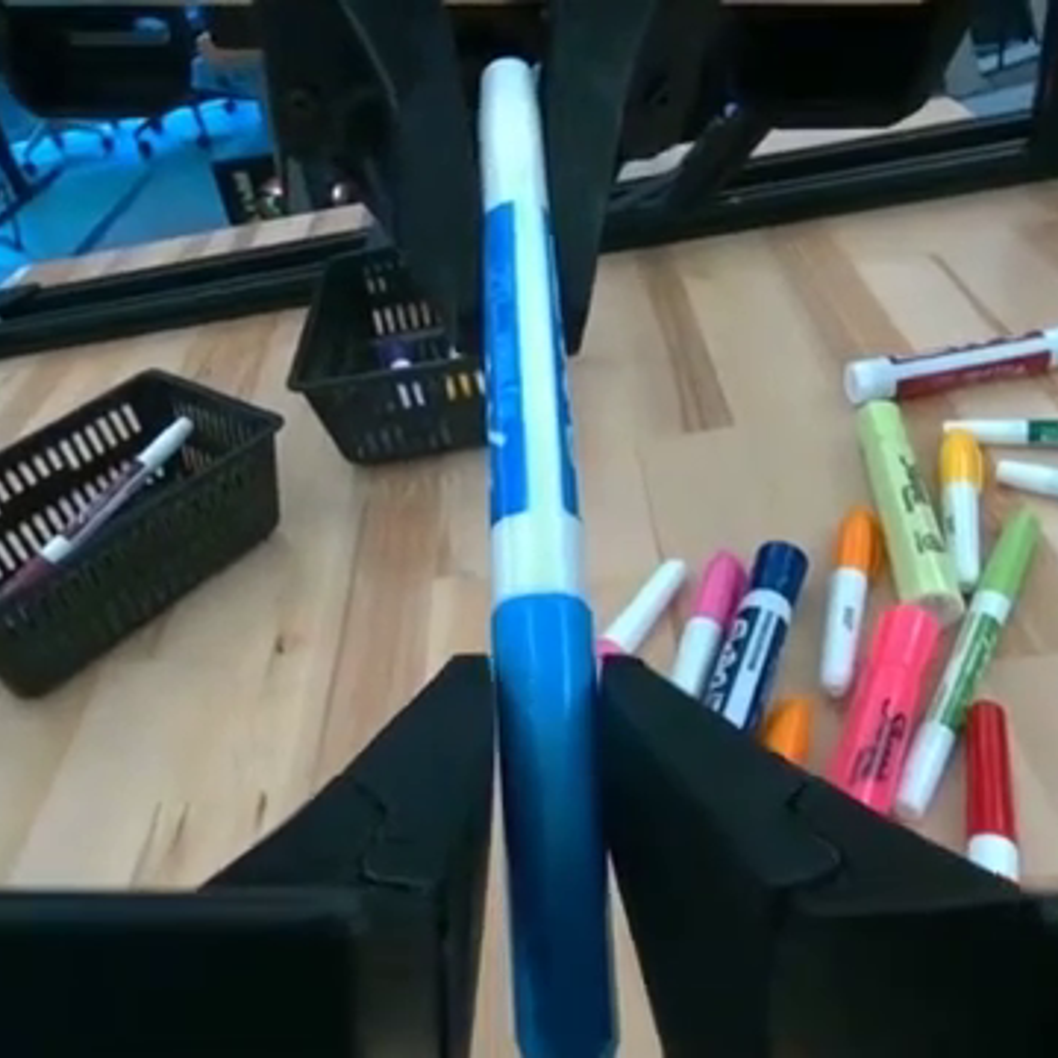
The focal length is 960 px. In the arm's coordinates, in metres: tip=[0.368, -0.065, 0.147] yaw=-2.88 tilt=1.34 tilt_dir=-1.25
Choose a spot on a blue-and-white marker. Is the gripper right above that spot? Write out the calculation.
Blue-and-white marker: at (545, 665)
Going straight down, the gripper lands at: (549, 704)
Error right in the picture ≈ 0.002 m
Error up in the picture ≈ -0.006 m (measured in the arm's xy plane; from this camera angle, the point appears above the landing spot)
Picture right, in the arm's axes = (cos(yaw), sin(yaw)) = (cos(-2.88), sin(-2.88)) = (-0.966, -0.259)
Picture up, in the arm's axes = (-sin(yaw), cos(yaw)) = (0.259, -0.966)
Move = error right × picture right + error up × picture up = 0.002 × (-0.966, -0.259) + (-0.006) × (0.259, -0.966) = (-0.003, 0.005) m
Target = tip + move = (0.368, -0.065) + (-0.003, 0.005) = (0.365, -0.060) m
Length of the move = √((-0.003)² + 0.005²) = 0.006 m
Lined up (within 0.02 m)? 0.006 < 0.02, so yes
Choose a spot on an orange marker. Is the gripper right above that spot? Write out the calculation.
Orange marker: at (856, 553)
Going straight down, the gripper lands at: (549, 704)
Error right in the picture ≈ 0.097 m
Error up in the picture ≈ 0.191 m
Picture right, in the arm's axes = (cos(yaw), sin(yaw)) = (cos(-2.88), sin(-2.88)) = (-0.966, -0.259)
Picture up, in the arm's axes = (-sin(yaw), cos(yaw)) = (0.259, -0.966)
Move = error right × picture right + error up × picture up = 0.097 × (-0.966, -0.259) + 0.191 × (0.259, -0.966) = (-0.044, -0.210) m
Target = tip + move = (0.368, -0.065) + (-0.044, -0.210) = (0.324, -0.275) m
Length of the move = √((-0.044)² + (-0.210)²) = 0.215 m
Lined up (within 0.02 m)? 0.215 ≥ 0.02, so no
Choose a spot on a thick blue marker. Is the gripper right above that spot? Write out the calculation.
Thick blue marker: at (739, 689)
Going straight down, the gripper lands at: (549, 704)
Error right in the picture ≈ 0.043 m
Error up in the picture ≈ 0.131 m
Picture right, in the arm's axes = (cos(yaw), sin(yaw)) = (cos(-2.88), sin(-2.88)) = (-0.966, -0.259)
Picture up, in the arm's axes = (-sin(yaw), cos(yaw)) = (0.259, -0.966)
Move = error right × picture right + error up × picture up = 0.043 × (-0.966, -0.259) + 0.131 × (0.259, -0.966) = (-0.008, -0.138) m
Target = tip + move = (0.368, -0.065) + (-0.008, -0.138) = (0.360, -0.203) m
Length of the move = √((-0.008)² + (-0.138)²) = 0.138 m
Lined up (within 0.02 m)? 0.138 ≥ 0.02, so no
